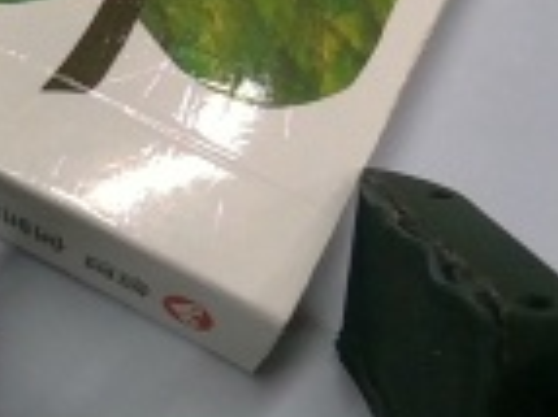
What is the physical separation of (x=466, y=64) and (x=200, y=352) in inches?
2.50

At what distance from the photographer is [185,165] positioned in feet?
0.341

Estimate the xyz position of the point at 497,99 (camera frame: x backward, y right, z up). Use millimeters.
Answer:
(-138, 32, 16)

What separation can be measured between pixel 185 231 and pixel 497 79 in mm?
63

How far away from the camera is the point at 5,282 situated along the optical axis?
0.107m

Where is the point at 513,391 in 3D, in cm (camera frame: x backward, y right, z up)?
(-7.3, 1.8, -1.5)

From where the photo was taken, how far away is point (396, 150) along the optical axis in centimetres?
12.9

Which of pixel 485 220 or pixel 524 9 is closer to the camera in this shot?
pixel 485 220

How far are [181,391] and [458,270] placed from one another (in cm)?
4.2

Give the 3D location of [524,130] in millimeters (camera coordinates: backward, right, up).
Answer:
(-136, 36, 11)

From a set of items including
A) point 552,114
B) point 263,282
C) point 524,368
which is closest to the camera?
point 524,368

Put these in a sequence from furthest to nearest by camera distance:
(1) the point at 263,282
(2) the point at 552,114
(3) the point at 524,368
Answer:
(2) the point at 552,114 → (1) the point at 263,282 → (3) the point at 524,368

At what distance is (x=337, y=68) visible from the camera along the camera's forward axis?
11.7cm

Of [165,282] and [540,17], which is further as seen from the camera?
[540,17]

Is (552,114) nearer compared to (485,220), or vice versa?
(485,220)

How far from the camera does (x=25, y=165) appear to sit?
99mm

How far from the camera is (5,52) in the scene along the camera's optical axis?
0.105 m

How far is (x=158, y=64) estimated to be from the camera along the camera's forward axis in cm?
11.0

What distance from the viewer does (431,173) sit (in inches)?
5.06

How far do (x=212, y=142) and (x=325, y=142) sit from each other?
0.015 m

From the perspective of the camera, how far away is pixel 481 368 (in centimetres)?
7.3
